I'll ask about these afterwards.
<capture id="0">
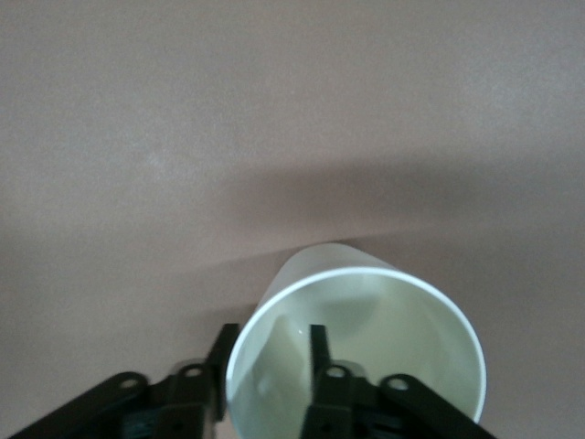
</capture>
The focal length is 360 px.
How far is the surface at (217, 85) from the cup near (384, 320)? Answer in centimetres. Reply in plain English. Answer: About 14.0 cm.
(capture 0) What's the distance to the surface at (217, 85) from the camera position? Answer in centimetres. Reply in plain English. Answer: It's about 16.9 cm away.
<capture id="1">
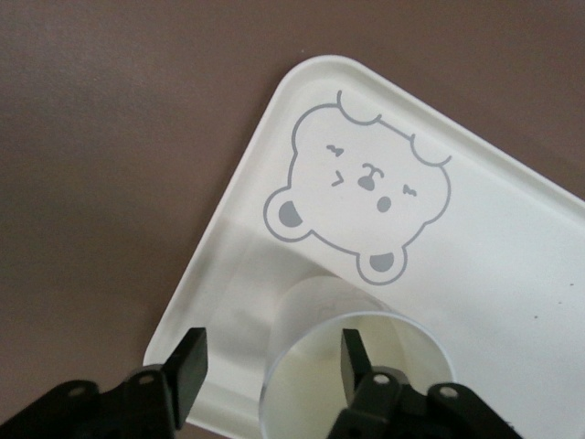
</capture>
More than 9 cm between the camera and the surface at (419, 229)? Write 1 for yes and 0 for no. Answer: 1
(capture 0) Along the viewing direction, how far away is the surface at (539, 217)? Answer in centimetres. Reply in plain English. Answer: Roughly 18.1 cm.
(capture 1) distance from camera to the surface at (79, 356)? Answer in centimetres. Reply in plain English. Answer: Approximately 20.2 cm.
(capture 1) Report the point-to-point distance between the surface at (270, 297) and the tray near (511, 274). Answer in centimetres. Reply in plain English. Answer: Around 15.4 cm, point to point.
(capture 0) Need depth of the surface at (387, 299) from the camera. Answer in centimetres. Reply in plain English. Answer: It's 17.6 cm away.
